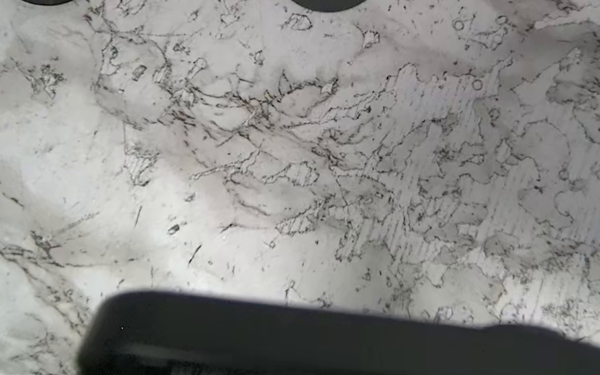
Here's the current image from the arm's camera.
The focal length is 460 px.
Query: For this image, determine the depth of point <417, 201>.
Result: I'd estimate 22.5cm.
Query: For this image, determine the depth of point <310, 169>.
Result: I'd estimate 23.4cm.
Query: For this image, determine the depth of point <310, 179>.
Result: I'd estimate 23.4cm.
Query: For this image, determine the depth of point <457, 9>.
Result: I'd estimate 22.3cm.
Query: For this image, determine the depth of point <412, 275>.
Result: I'd estimate 22.5cm.
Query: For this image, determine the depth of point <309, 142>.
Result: I'd estimate 23.5cm.
